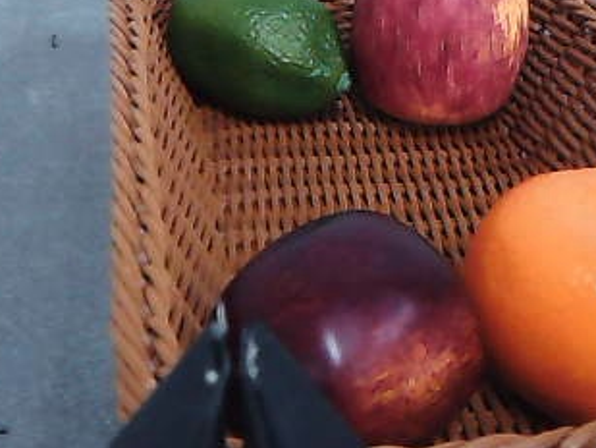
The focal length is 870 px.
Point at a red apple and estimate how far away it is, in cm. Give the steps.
Position in the image: (440, 35)
Edge pixels: (352, 36), (527, 43)
Apparent span = sqrt((527 - 352)^2 + (43 - 36)^2) = 175 px
Physical span ≈ 6.8 cm
Distance from the camera = focal length * physical span / apparent span = 870 * 6.8 / 175 = 33.8 cm
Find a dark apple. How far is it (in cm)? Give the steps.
Position in the image: (363, 323)
Edge pixels: (283, 236), (464, 404)
Apparent span = sqrt((464 - 283)^2 + (404 - 236)^2) = 247 px
Physical span ≈ 5.8 cm
Distance from the camera = focal length * physical span / apparent span = 870 * 5.8 / 247 = 20.4 cm
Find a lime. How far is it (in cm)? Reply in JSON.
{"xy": [257, 39], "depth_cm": 34.4}
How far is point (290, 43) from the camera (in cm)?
34.4
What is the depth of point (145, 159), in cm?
25.4
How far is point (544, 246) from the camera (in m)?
0.222
